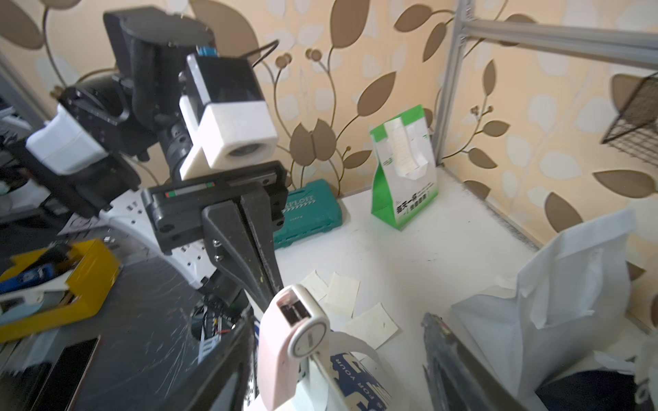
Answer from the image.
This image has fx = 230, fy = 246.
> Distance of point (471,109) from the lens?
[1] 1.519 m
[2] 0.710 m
2
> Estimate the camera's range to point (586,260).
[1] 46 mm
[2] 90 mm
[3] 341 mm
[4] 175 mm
3
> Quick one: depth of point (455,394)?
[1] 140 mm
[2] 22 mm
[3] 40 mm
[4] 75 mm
4
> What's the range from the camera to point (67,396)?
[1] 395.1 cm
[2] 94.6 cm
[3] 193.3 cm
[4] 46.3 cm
4
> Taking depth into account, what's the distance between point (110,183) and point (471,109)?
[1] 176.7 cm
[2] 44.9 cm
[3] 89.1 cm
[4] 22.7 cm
3
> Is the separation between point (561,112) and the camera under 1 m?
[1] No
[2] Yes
2
